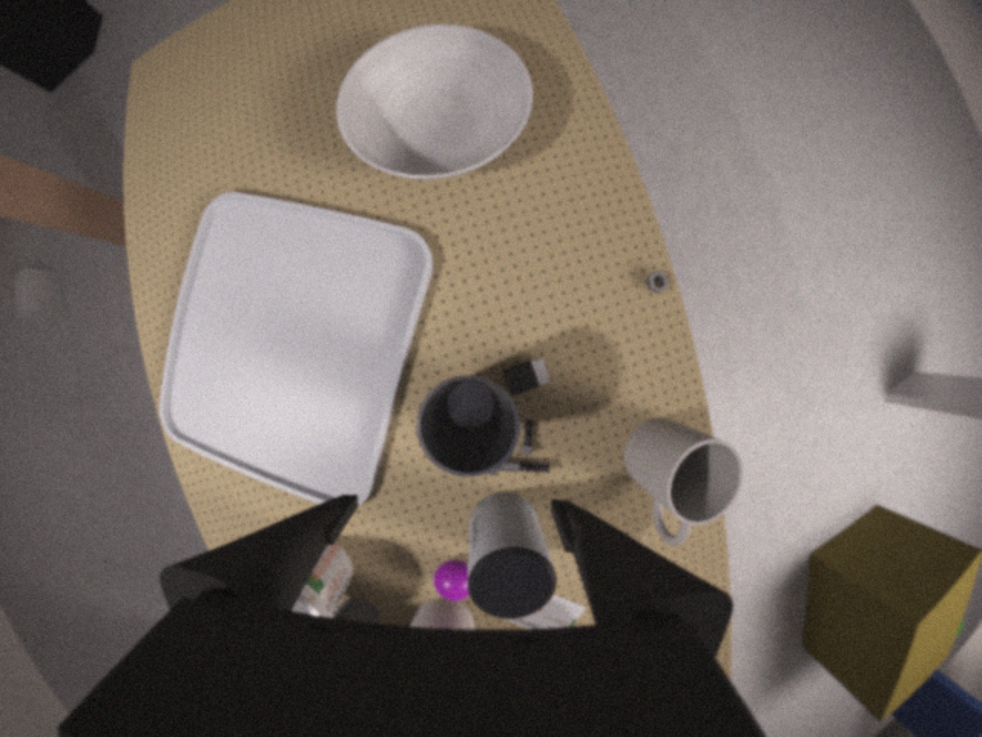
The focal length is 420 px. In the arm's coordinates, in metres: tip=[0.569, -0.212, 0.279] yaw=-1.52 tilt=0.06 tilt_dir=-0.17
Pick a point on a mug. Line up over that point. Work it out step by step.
Mug: at (694, 479)
Where the gripper would land: (468, 403)
Offset right in the image ~ 0.218 m
Offset up in the image ~ -0.071 m
Image right, in the arm's axes = (cos(yaw), sin(yaw)) = (cos(-1.52), sin(-1.52)) = (0.051, -0.999)
Image up, in the arm's axes = (-sin(yaw), cos(yaw)) = (0.999, 0.051)
Move = offset right * image right + offset up * image up = 0.218 * (0.051, -0.999) + (-0.071) * (0.999, 0.051) = (-0.060, -0.221) m
Goal = tip + move = (0.569, -0.212) + (-0.060, -0.221) = (0.509, -0.433) m
Length of the move = sqrt((-0.060)**2 + (-0.221)**2) = 0.229 m
Lined up before moving (within 0.02 m)? 0.229 >= 0.02, so no
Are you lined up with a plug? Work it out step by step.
Plug: at (525, 376)
Where the gripper would land: (468, 403)
Offset right in the image ~ 0.050 m
Offset up in the image ~ 0.026 m
Image right, in the arm's axes = (cos(yaw), sin(yaw)) = (cos(-1.52), sin(-1.52)) = (0.051, -0.999)
Image up, in the arm's axes = (-sin(yaw), cos(yaw)) = (0.999, 0.051)
Move = offset right * image right + offset up * image up = 0.050 * (0.051, -0.999) + 0.026 * (0.999, 0.051) = (0.029, -0.049) m
Goal = tip + move = (0.569, -0.212) + (0.029, -0.049) = (0.598, -0.261) m
Length of the move = sqrt(0.029**2 + (-0.049)**2) = 0.057 m
Lined up (within 0.02 m)? 0.057 >= 0.02, so no
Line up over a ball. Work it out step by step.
Ball: at (451, 579)
Where the gripper would land: (468, 403)
Offset right in the image ~ -0.015 m
Offset up in the image ~ -0.164 m
Image right, in the arm's axes = (cos(yaw), sin(yaw)) = (cos(-1.52), sin(-1.52)) = (0.051, -0.999)
Image up, in the arm's axes = (-sin(yaw), cos(yaw)) = (0.999, 0.051)
Move = offset right * image right + offset up * image up = -0.015 * (0.051, -0.999) + (-0.164) * (0.999, 0.051) = (-0.165, 0.007) m
Goal = tip + move = (0.569, -0.212) + (-0.165, 0.007) = (0.404, -0.205) m
Length of the move = sqrt((-0.165)**2 + 0.007**2) = 0.165 m
Lined up before moving (within 0.02 m)? 0.165 >= 0.02, so no
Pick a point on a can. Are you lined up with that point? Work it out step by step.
Can: at (508, 558)
Where the gripper would land: (468, 403)
Offset right in the image ~ 0.030 m
Offset up in the image ~ -0.093 m
Image right, in the arm's axes = (cos(yaw), sin(yaw)) = (cos(-1.52), sin(-1.52)) = (0.051, -0.999)
Image up, in the arm's axes = (-sin(yaw), cos(yaw)) = (0.999, 0.051)
Move = offset right * image right + offset up * image up = 0.030 * (0.051, -0.999) + (-0.093) * (0.999, 0.051) = (-0.091, -0.035) m
Goal = tip + move = (0.569, -0.212) + (-0.091, -0.035) = (0.478, -0.247) m
Length of the move = sqrt((-0.091)**2 + (-0.035)**2) = 0.097 m
Lined up (within 0.02 m)? 0.097 >= 0.02, so no
